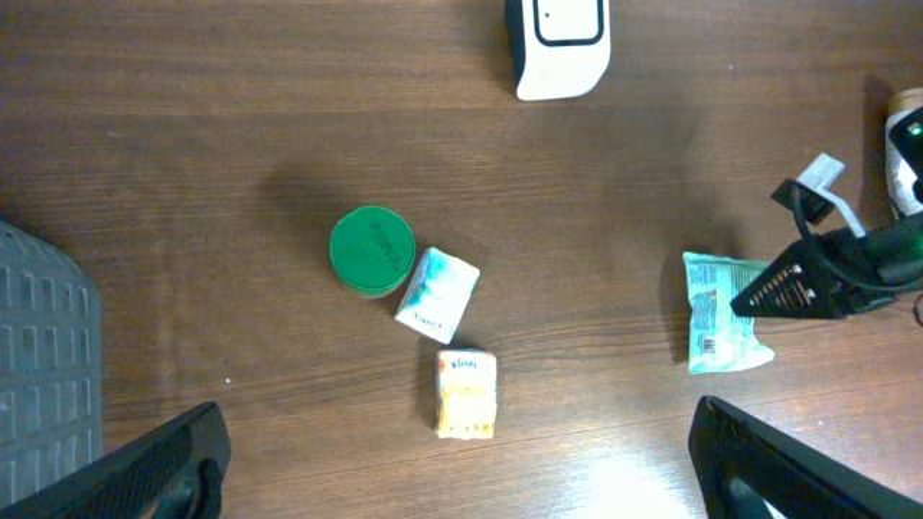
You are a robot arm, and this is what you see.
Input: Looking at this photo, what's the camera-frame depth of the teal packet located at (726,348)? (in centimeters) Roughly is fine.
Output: 47 centimeters
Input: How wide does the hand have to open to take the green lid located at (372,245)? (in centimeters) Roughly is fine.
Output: 6 centimeters
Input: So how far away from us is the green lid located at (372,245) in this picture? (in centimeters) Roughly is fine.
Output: 36 centimeters
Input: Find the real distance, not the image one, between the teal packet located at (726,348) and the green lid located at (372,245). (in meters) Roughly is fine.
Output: 0.36 meters
